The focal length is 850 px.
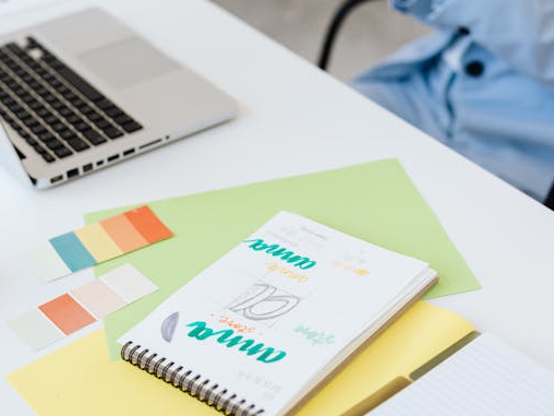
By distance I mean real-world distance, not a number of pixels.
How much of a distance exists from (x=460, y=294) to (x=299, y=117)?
35 cm

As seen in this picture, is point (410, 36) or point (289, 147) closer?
point (289, 147)

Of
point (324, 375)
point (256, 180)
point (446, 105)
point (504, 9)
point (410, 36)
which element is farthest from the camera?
point (410, 36)

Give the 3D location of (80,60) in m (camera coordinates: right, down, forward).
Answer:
(-0.26, -0.19, 1.09)

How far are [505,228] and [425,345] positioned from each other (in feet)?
0.64

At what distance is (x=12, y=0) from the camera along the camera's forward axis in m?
1.28

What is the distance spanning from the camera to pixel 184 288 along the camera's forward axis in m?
0.77

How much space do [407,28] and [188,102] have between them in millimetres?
1918

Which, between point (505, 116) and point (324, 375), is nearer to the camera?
point (324, 375)

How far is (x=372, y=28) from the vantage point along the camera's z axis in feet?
9.12

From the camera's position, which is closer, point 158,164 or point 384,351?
point 384,351

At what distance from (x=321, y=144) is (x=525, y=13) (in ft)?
1.22

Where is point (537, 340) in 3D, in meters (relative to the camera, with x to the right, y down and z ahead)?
(0.22, 0.11, 0.73)

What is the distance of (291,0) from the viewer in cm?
292

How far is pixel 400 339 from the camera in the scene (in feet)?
2.36

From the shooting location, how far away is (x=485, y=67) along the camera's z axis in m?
1.31

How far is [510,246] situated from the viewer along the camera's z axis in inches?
32.6

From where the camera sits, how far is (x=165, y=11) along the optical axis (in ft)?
4.13

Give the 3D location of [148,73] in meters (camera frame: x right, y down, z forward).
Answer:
(-0.16, -0.17, 1.06)

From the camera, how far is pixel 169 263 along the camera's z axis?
0.81 m

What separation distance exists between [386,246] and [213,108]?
30 cm

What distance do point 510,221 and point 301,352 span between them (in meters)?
0.29

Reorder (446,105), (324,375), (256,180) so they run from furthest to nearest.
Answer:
(446,105) > (256,180) > (324,375)
